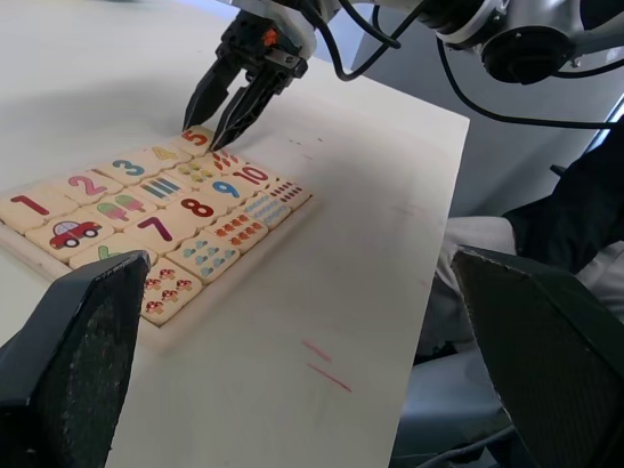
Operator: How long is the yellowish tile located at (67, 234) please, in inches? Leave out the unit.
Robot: 1.4
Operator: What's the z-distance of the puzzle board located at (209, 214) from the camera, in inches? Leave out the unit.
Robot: 10.8
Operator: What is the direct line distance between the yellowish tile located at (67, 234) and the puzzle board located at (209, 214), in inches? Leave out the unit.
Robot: 3.3
